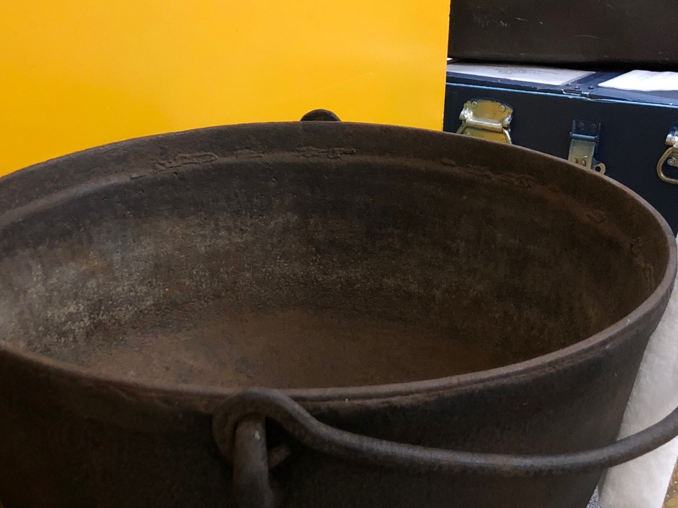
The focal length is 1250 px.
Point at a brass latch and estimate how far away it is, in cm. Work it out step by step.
Position in the image: (486, 120)
Opposite edges: (461, 115), (509, 125)
Span in the image = √((509 - 461)² + (125 - 115)²) = 49 px
Real span ≈ 6.5 cm
Distance = focal length · real span / span in the image = 1250 · 6.5 / 49 = 165.8 cm
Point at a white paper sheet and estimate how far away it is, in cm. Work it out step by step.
Position in the image: (521, 73)
Opposite edges: (448, 68), (587, 75)
Span in the image = √((587 - 448)² + (75 - 68)²) = 139 px
Real span ≈ 19.1 cm
Distance = focal length · real span / span in the image = 1250 · 19.1 / 139 = 171.8 cm
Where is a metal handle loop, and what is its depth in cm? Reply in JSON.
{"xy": [430, 457], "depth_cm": 78.0}
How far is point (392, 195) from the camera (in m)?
1.206
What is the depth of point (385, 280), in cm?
124.0
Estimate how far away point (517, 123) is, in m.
1.619
